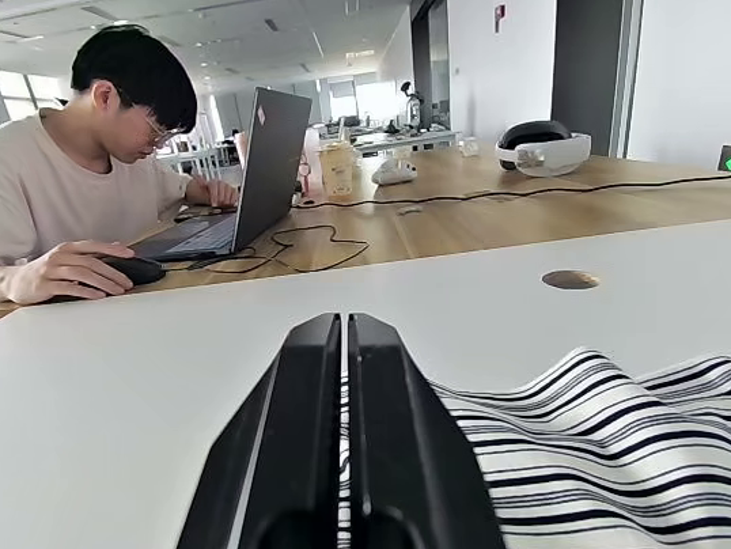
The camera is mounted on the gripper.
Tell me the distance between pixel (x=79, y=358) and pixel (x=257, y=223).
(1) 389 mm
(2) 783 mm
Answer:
1
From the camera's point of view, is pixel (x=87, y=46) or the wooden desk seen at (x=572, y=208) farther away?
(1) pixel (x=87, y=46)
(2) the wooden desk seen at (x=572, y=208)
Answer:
1
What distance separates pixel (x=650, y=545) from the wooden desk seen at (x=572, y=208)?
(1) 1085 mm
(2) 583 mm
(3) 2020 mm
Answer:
2
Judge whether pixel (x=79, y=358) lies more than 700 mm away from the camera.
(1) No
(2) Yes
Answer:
1
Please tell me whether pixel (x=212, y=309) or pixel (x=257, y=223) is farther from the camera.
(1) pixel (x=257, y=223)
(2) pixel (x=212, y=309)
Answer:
1
